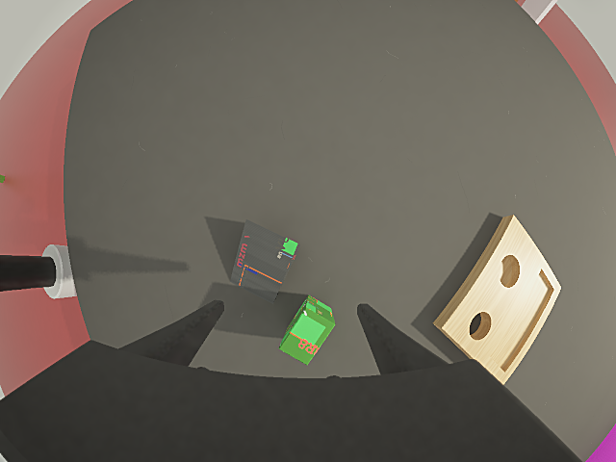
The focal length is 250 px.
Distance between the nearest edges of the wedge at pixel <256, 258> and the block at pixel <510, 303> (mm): 172 mm
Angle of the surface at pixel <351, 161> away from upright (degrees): 90°
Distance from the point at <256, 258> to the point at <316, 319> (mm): 86 mm
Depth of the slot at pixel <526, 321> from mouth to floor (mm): 8 mm
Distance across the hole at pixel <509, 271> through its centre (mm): 39 mm
